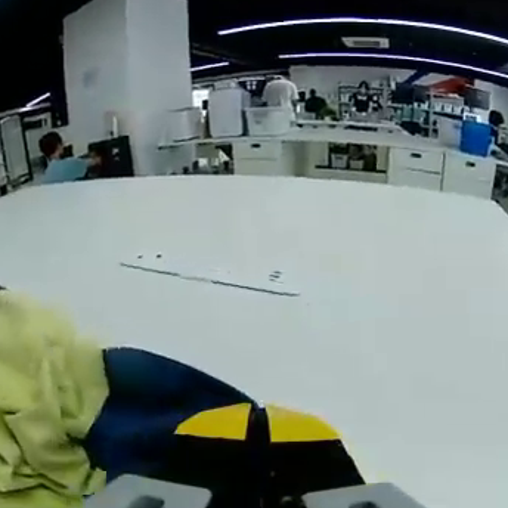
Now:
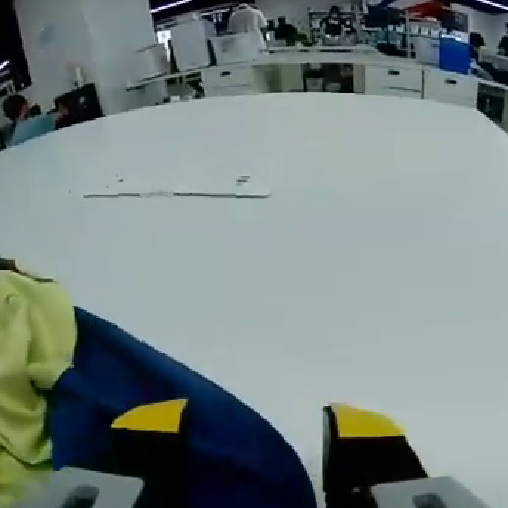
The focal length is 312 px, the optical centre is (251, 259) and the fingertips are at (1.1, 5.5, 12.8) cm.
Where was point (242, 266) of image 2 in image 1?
[272, 362]
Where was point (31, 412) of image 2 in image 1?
[67, 451]
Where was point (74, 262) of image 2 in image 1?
[112, 330]
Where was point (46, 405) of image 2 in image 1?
[81, 447]
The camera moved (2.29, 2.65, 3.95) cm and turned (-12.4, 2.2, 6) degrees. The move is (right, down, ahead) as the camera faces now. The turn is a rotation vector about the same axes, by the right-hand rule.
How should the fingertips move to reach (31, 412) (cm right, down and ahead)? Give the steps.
Match in image 1: (67, 451)
Lens distortion: too large to triangulate
Estimated depth: about 13.4 cm
Right of the camera: about -13.0 cm
Down from the camera: about 9.1 cm
From the fingertips = (right, down, depth) - fingertips = (-13.0, 9.1, 13.4) - (1.1, 5.5, 12.8) = (-14.1, 3.6, 0.6) cm
Is that point where the fingertips would close? no
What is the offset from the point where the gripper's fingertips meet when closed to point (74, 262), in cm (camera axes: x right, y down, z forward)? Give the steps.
Match in image 1: (112, 330)
Lens distortion: too large to triangulate
Estimated depth: about 29.6 cm
Right of the camera: about -18.9 cm
Down from the camera: about 0.3 cm
From the fingertips = (right, down, depth) - fingertips = (-18.9, 0.3, 29.6) - (1.1, 5.5, 12.8) = (-20.0, -5.2, 16.8) cm
Is that point where the fingertips would close? no
